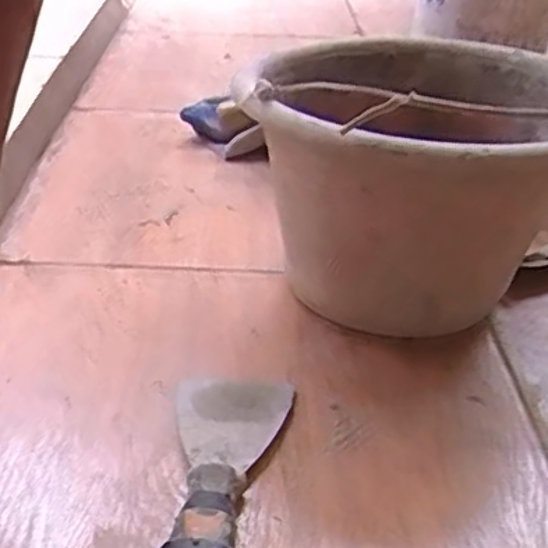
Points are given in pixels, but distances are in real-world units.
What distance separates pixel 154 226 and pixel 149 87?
1.297 ft

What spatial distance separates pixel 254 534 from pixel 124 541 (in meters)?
0.067

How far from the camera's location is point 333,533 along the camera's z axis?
1.326 ft

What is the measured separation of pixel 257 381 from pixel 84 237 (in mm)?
240

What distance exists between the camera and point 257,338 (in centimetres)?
56.5

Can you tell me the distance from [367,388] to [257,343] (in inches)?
3.48

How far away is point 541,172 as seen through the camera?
47.1 cm

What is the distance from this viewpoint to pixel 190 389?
1.600ft

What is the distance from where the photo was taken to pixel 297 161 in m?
0.504

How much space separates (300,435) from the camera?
1.540ft

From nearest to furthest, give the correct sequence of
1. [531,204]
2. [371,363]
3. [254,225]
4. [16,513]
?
[16,513] < [531,204] < [371,363] < [254,225]

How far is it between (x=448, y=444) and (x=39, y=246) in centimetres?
37.8

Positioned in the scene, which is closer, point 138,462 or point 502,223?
point 138,462

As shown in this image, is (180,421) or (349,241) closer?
(180,421)

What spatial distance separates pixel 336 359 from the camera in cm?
54.2

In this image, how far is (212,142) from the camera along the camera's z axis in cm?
86.2

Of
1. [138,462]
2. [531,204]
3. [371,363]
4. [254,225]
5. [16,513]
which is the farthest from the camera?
[254,225]

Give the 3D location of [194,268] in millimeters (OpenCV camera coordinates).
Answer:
(-64, -4, 630)

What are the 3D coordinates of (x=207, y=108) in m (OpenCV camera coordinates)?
(-0.073, -0.174, 0.861)

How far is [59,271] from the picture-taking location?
61.8 centimetres

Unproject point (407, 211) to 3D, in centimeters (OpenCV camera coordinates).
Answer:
(7.9, -3.6, 49.2)

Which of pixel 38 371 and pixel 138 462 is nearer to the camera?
pixel 138 462

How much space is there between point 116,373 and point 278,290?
0.153 meters
